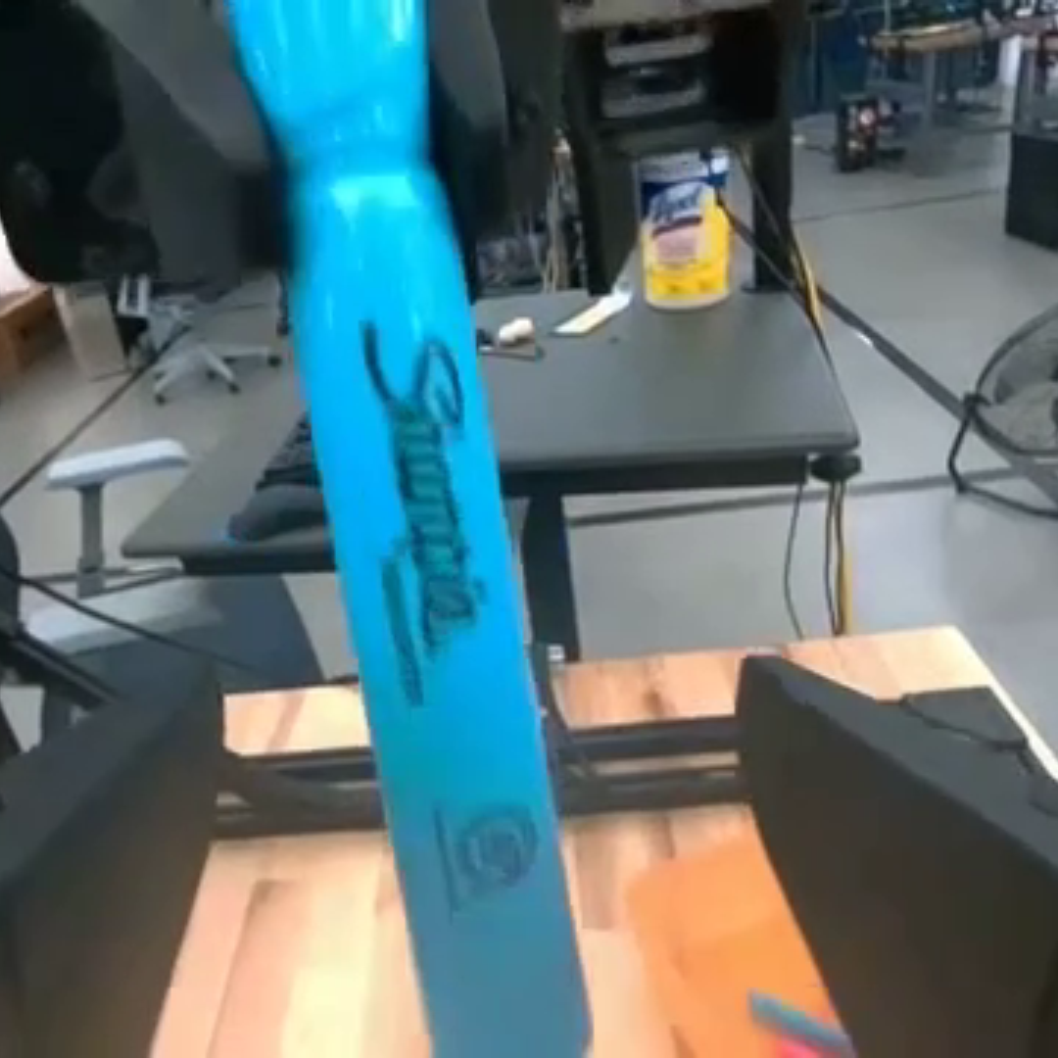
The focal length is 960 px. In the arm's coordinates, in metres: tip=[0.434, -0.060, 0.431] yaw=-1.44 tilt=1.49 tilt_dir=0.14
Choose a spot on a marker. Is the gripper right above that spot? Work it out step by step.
Marker: pixel (407, 559)
Where the gripper would land: (490, 696)
Offset right in the image: about -0.006 m
Offset up in the image: about -0.014 m (as if seen from straight overhead; perspective puts the point's pixel above the landing spot)
Image right, in the arm's axes = (cos(yaw), sin(yaw)) = (cos(-1.44), sin(-1.44)) = (0.130, -0.991)
Image up, in the arm's axes = (-sin(yaw), cos(yaw)) = (0.991, 0.130)
Move = offset right * image right + offset up * image up = -0.006 * (0.130, -0.991) + (-0.014) * (0.991, 0.130) = (-0.015, 0.004) m
Goal = tip + move = (0.434, -0.060) + (-0.015, 0.004) = (0.419, -0.056) m
Distance to move = sqrt((-0.015)^2 + 0.004^2) = 0.016 m
Lined up (within 0.02 m)? 0.016 < 0.02, so yes
